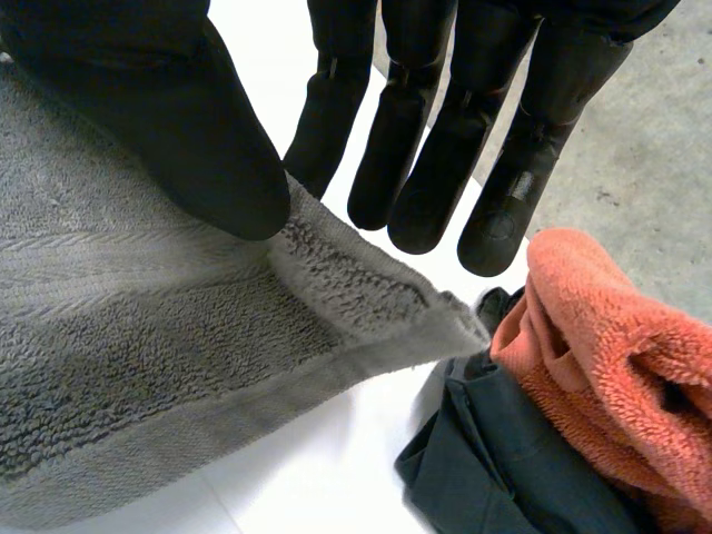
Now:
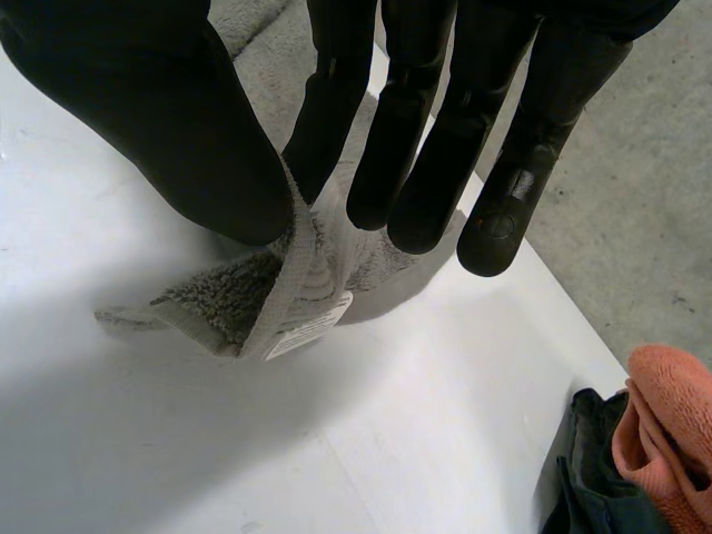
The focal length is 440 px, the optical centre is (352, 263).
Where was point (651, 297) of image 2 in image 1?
[576, 196]
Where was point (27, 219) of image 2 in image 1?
out of view
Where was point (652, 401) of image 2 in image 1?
[536, 281]
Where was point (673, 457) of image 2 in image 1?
[544, 333]
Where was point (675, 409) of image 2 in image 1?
[548, 282]
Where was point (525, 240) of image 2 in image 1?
hidden
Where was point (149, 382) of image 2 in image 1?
out of view
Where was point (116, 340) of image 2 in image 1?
out of view
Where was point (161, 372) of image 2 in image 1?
out of view
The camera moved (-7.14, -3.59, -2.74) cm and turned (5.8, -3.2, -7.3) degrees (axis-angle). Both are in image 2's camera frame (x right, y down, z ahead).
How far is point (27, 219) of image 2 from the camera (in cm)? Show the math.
Same point in image 1: out of view, so can't triangulate
Estimated depth ~ 15.6 cm
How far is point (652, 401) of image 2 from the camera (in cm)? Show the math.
Same point in image 1: (536, 281)
Lens distortion: small
Without the rotation = (536, 281) rotated by (-5.8, 3.2, 7.3) degrees = (561, 353)
Parallax in x = 561 - 652 = -91 px
Pixels from centre = 561 - 352 = 209 px
Depth = (focal length * move right - pixels from centre * move ahead) / parallax = (440 * (-7.14) - 209 * (-2.74)) / (-91) = (-3141.6 - (-572.66)) / (-91) = -2568.94 / (-91) = 28.2 cm
